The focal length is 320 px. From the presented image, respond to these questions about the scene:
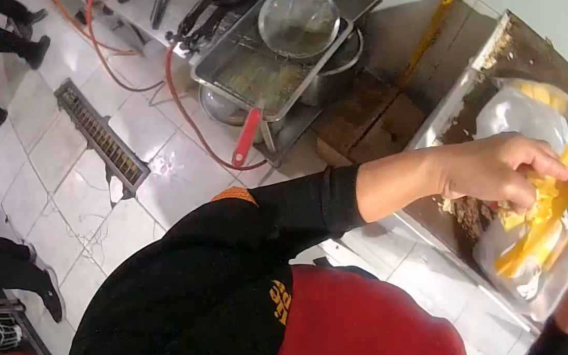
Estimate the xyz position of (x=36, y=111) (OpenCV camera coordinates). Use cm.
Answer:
(-165.7, -43.9, 163.4)

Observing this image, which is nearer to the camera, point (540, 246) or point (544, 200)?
point (544, 200)

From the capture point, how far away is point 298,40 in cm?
82.4

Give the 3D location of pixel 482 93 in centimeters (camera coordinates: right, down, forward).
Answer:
(35.2, -15.3, 48.1)

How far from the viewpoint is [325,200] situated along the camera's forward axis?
11.22 inches

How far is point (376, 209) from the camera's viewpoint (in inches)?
10.76

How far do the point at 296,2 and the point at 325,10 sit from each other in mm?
95

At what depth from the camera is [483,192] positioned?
0.691ft

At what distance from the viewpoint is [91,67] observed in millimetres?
1744

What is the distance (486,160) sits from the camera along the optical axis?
212 millimetres

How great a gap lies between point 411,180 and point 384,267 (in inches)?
43.21

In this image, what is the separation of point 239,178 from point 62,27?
183.3 centimetres

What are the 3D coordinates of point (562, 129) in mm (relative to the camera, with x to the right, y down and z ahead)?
(348, -62, 288)

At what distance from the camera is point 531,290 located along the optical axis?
1.149 feet

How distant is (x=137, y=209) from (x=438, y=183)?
4.806 feet

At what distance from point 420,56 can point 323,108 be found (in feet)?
1.458

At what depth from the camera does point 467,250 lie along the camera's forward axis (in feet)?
1.346

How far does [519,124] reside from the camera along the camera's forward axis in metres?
0.384

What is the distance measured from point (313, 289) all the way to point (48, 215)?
1827 millimetres
